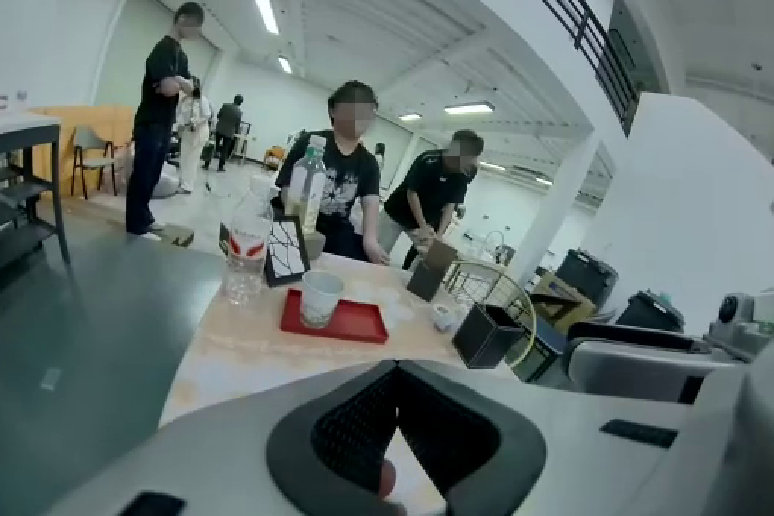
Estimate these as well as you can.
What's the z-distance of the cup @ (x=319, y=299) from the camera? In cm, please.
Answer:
~35.1 centimeters.
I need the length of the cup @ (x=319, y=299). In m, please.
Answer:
~0.098 meters.
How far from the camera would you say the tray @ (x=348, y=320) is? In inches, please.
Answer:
~16.9 inches.
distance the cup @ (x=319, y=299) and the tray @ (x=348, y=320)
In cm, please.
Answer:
~10.3 centimeters.
